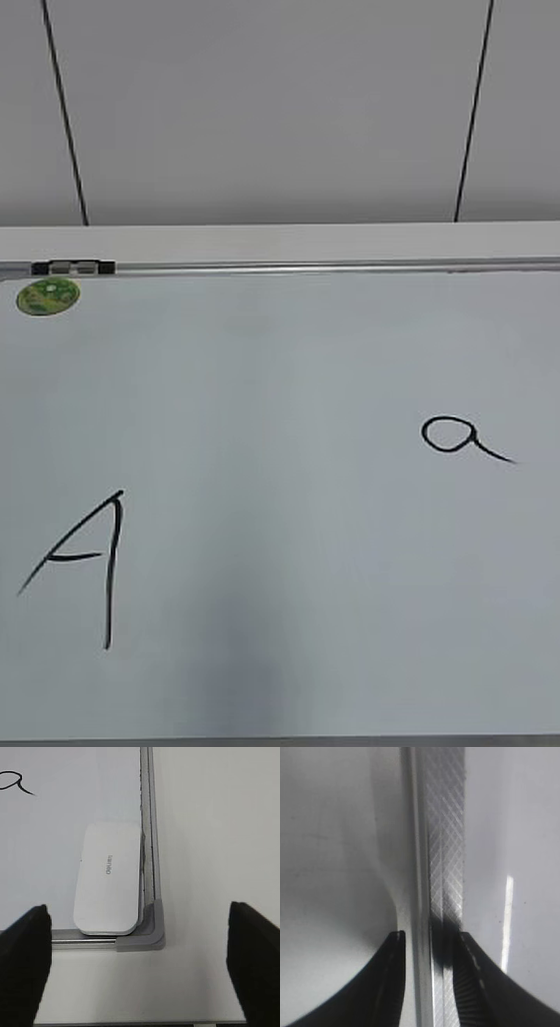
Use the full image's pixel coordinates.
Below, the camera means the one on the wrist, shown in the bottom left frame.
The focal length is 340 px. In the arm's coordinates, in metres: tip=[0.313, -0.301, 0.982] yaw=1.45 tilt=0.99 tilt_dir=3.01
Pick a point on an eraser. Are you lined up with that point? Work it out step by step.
Eraser: at (107, 878)
Where the gripper would land if lowered straight down: (131, 1010)
Error right in the picture ≈ -0.024 m
Error up in the picture ≈ 0.118 m
Picture right, in the arm's axes = (cos(yaw), sin(yaw)) = (cos(1.45), sin(1.45)) = (0.121, 0.993)
Picture up, in the arm's axes = (-sin(yaw), cos(yaw)) = (-0.993, 0.121)
Move = error right × picture right + error up × picture up = -0.024 × (0.121, 0.993) + 0.118 × (-0.993, 0.121) = (-0.120, -0.010) m
Target = tip + move = (0.313, -0.301) + (-0.120, -0.010) = (0.193, -0.311) m
Distance to move = √((-0.120)² + (-0.010)²) = 0.120 m
Lined up (within 0.02 m)? 0.120 ≥ 0.02, so no
